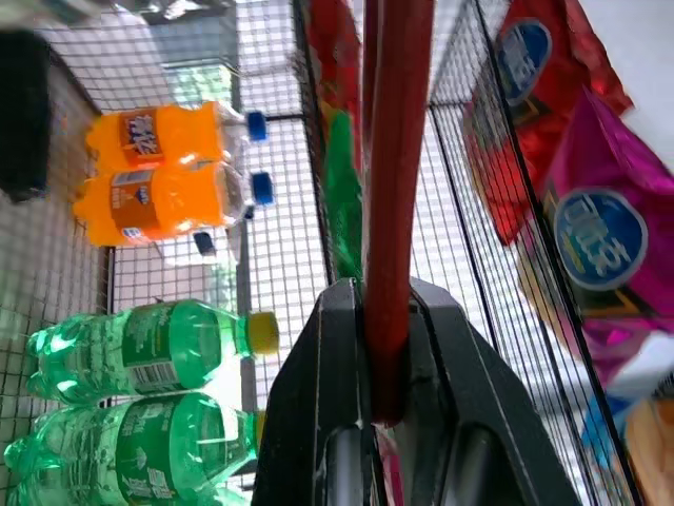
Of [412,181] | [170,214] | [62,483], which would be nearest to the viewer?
[412,181]

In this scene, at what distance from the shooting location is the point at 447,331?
0.071m

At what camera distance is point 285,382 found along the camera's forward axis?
0.065 meters

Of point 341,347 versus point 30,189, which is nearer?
point 341,347

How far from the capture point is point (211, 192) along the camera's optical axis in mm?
381

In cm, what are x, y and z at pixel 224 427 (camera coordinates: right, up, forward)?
(-7.2, -11.9, 28.3)

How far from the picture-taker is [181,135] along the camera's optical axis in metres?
0.404

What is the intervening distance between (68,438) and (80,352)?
0.055m

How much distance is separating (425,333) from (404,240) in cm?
1.9

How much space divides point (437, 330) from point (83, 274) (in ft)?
1.248

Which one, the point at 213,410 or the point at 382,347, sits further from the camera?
the point at 213,410

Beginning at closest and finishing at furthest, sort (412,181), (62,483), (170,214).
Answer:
(412,181) < (62,483) < (170,214)

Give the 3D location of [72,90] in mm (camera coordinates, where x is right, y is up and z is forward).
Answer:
(-242, 152, 384)

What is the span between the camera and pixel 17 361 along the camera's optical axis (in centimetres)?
27.8

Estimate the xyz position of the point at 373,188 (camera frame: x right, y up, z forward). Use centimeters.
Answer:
(0.6, 1.0, 6.2)

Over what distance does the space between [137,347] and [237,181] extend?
17.9 centimetres

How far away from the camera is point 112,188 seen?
367 millimetres

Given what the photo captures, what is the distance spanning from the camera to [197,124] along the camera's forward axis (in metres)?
0.410

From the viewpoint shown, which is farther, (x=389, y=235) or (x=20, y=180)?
(x=20, y=180)

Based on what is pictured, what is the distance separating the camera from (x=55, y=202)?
340mm

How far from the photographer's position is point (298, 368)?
66 millimetres

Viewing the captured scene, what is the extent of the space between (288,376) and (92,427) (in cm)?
27.2
